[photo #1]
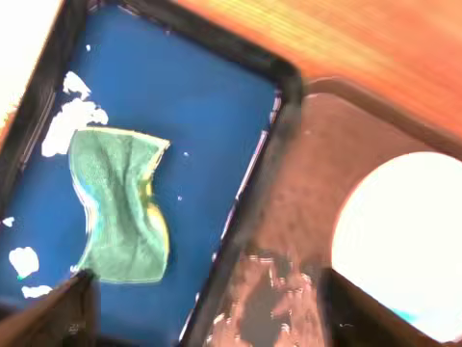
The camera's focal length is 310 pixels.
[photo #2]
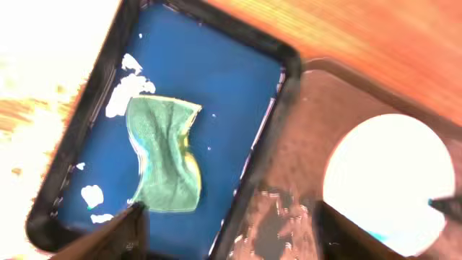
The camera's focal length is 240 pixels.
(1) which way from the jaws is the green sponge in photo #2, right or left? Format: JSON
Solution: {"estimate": "left"}
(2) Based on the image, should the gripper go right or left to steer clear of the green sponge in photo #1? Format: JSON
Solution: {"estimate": "right"}
